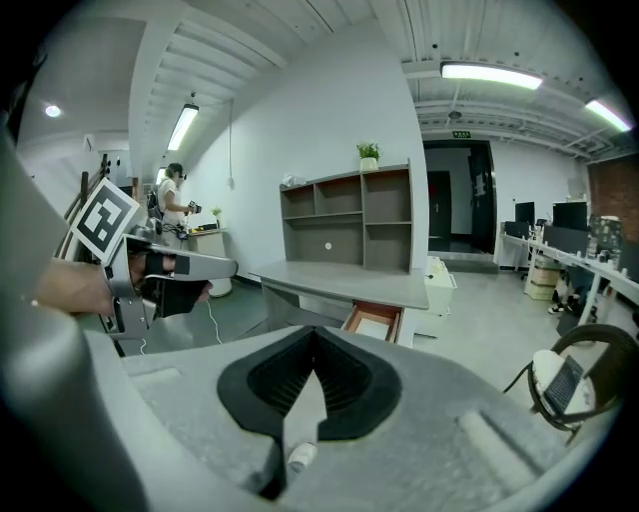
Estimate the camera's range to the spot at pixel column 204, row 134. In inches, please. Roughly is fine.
around 74 inches

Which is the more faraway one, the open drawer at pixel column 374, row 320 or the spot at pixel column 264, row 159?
the spot at pixel column 264, row 159

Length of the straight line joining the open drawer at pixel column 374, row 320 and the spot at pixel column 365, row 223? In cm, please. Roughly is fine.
around 49 centimeters

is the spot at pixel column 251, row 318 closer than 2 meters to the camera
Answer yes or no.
yes

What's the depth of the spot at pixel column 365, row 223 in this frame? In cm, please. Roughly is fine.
around 79 centimeters

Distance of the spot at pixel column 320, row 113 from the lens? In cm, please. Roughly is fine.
around 87 centimeters

